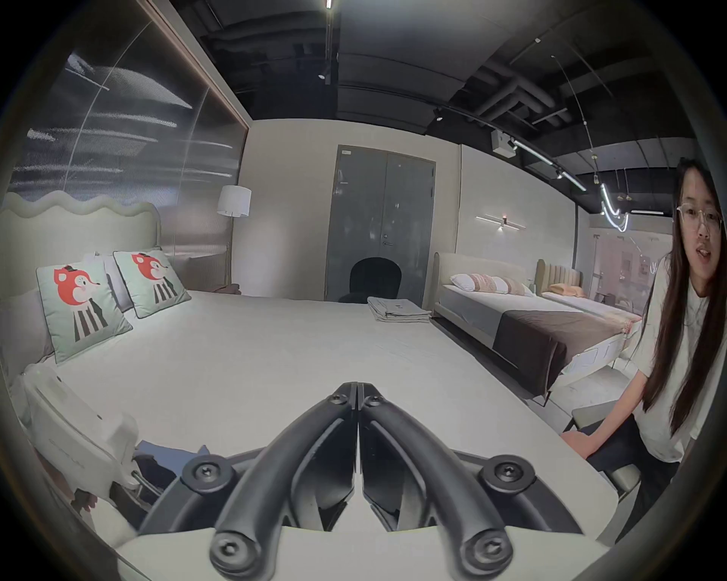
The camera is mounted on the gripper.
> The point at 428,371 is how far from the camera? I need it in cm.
Approximately 62.9 centimeters.
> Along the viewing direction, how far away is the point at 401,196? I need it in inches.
Approximately 110.3 inches.
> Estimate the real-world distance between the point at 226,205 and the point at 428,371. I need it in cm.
Approximately 228.7 centimeters.
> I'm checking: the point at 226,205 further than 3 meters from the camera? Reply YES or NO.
NO.
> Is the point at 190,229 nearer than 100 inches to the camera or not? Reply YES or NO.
YES.
